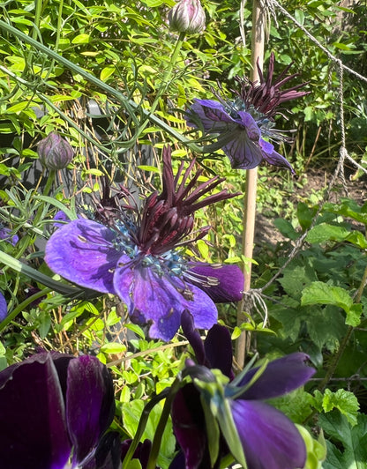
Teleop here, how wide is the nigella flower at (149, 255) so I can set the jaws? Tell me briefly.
Maybe 0.054 metres.
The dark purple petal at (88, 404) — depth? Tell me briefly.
The dark purple petal at (88, 404) sits about 0.167 metres away.
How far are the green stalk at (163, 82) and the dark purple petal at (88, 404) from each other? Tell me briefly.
About 0.161 metres apart.
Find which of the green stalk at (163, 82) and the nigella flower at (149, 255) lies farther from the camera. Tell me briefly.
The green stalk is further.
